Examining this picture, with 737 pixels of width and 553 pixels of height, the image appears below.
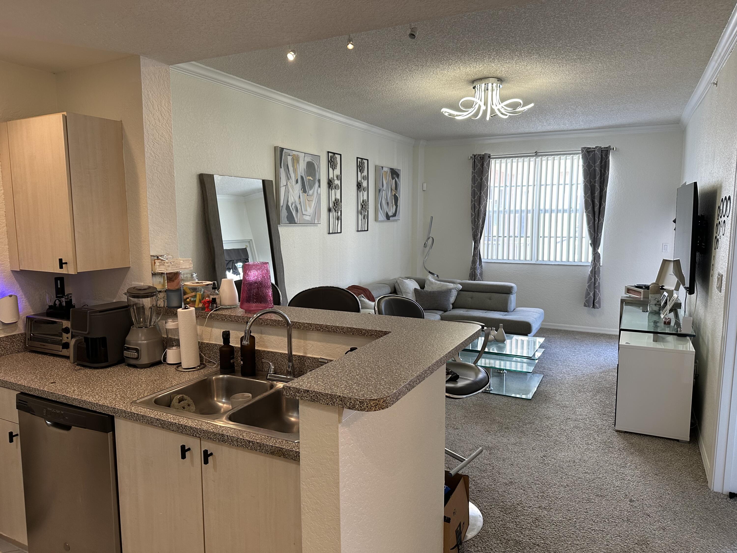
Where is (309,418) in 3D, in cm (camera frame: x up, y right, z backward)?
(-36, -15, -127)

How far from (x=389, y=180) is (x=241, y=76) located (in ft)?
10.3

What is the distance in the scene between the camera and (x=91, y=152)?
250cm

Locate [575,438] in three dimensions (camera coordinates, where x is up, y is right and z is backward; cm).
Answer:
(-113, 144, -346)

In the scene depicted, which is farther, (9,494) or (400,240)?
(400,240)

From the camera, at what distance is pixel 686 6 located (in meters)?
2.73

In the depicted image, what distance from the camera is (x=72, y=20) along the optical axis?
6.89ft

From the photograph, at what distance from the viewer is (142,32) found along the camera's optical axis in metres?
2.24

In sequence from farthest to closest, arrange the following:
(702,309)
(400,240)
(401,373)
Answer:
(400,240), (702,309), (401,373)

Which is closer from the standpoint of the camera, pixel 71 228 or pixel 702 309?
pixel 71 228

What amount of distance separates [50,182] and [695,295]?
184 inches

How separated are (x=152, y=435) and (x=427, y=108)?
174 inches

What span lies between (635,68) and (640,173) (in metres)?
2.87

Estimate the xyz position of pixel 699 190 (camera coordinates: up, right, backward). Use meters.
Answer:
(0.73, 2.80, -4.21)

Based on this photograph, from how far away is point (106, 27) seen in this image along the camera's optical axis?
218cm

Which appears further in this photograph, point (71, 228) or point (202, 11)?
point (71, 228)

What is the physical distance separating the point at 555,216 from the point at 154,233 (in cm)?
567

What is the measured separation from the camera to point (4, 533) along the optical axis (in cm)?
233

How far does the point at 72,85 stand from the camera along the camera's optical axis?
280 cm

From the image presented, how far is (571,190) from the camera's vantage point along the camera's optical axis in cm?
676

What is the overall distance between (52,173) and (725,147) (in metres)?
3.84

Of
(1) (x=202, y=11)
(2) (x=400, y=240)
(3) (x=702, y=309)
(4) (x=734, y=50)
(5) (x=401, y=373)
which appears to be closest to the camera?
(5) (x=401, y=373)

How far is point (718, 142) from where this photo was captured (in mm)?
3398
